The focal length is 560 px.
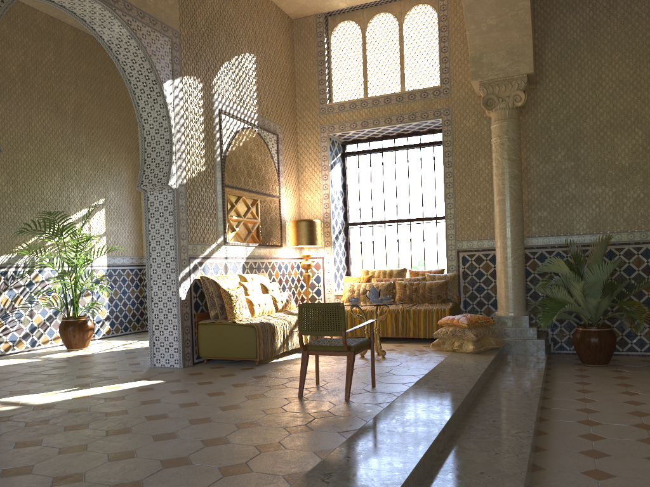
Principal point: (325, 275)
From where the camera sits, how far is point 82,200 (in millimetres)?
14281

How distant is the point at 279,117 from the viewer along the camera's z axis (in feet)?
44.0

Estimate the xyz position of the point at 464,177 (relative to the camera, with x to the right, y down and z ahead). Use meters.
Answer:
(3.14, -2.20, 12.67)

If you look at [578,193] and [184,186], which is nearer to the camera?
[184,186]

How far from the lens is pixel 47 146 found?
13380 millimetres

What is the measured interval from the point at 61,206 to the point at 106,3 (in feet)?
21.9

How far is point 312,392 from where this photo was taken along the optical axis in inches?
292

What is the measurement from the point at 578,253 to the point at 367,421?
22.7 feet

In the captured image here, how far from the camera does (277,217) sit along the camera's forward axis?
13.2 meters

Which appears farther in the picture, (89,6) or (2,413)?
(89,6)

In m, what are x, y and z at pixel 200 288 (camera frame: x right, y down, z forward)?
(-2.28, 0.24, 10.29)

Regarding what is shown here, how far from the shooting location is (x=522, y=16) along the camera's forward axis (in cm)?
1071

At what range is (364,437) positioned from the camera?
539cm

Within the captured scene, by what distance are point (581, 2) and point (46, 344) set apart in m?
14.0

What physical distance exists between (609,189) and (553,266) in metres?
2.16

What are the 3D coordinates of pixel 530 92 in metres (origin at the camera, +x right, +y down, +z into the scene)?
(4.41, -3.92, 12.08)

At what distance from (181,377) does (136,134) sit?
32.2ft

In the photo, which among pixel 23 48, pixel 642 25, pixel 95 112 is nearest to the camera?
pixel 642 25

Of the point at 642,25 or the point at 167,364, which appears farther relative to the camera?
the point at 642,25

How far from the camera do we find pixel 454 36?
12675 millimetres

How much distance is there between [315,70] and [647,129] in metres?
7.59

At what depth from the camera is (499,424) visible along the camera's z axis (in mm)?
6303

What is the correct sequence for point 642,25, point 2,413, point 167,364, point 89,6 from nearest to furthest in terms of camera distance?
point 2,413 → point 89,6 → point 167,364 → point 642,25
